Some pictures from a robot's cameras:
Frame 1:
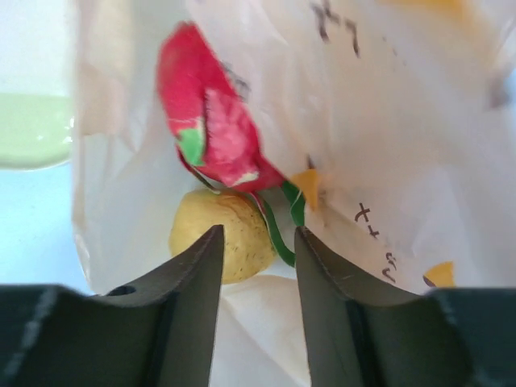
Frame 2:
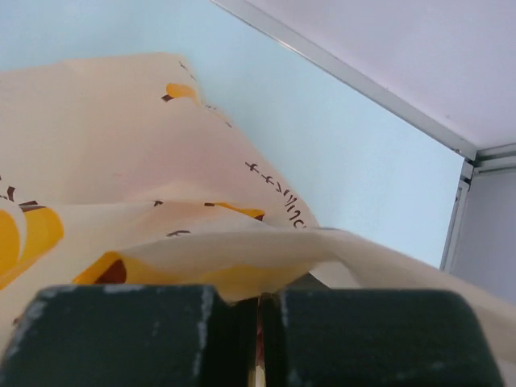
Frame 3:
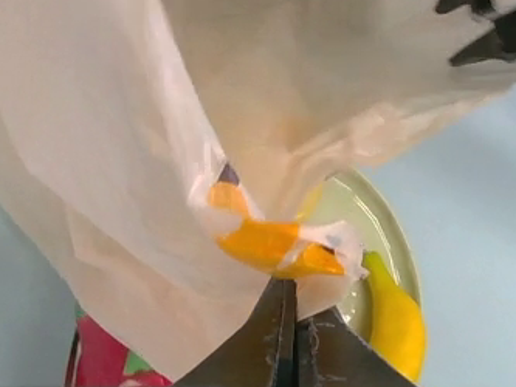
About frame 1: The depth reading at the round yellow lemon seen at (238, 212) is 0.227 m.
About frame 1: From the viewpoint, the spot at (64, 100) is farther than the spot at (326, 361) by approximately 0.175 m.
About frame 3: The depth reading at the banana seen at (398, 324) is 0.357 m.
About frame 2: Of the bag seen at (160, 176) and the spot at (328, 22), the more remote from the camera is the spot at (328, 22).
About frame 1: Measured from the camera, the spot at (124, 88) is 0.252 m away.
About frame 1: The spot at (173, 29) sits 0.243 m from the camera.
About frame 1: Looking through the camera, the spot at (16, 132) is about 0.258 m away.
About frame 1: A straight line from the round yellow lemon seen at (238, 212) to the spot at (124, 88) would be 0.139 m long.
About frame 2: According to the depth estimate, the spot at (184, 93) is 0.298 m from the camera.
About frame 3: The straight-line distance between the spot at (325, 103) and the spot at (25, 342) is 0.219 m.
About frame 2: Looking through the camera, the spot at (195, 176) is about 0.279 m away.
